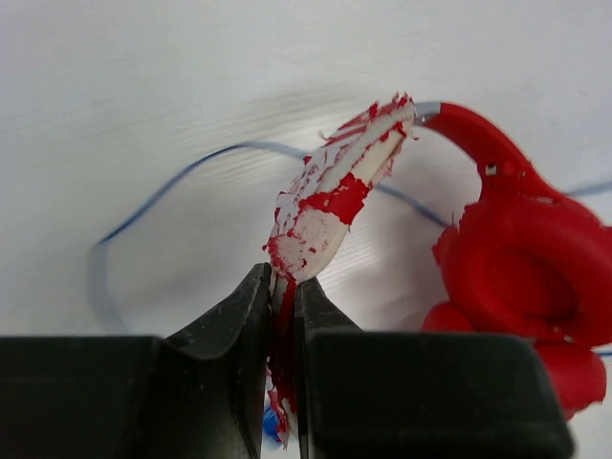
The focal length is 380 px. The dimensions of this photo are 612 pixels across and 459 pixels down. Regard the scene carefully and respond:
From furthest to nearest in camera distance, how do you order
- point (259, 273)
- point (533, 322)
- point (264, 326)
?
point (533, 322) → point (259, 273) → point (264, 326)

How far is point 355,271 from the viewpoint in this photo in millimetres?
252

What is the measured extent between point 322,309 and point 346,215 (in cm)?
5.3

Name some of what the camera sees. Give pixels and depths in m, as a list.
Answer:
- earcups (516, 277): 0.197 m

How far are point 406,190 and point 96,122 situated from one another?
196mm

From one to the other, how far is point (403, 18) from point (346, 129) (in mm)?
131

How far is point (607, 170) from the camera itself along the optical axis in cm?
28.2

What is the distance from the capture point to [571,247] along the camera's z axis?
0.17 metres

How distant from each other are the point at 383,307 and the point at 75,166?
8.35 inches

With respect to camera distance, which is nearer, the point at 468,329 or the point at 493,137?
the point at 493,137

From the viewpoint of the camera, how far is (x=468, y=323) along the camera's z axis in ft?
0.70

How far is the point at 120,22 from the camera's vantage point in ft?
0.69

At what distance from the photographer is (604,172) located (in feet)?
0.92

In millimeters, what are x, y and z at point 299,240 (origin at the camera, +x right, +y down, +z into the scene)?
(0, 3, 141)

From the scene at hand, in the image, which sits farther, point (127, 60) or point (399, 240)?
point (399, 240)

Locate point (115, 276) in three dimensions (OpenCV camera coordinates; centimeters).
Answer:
(-11.0, 2.6, 22.4)

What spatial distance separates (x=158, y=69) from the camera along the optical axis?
0.22m

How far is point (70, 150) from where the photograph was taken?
0.21 meters
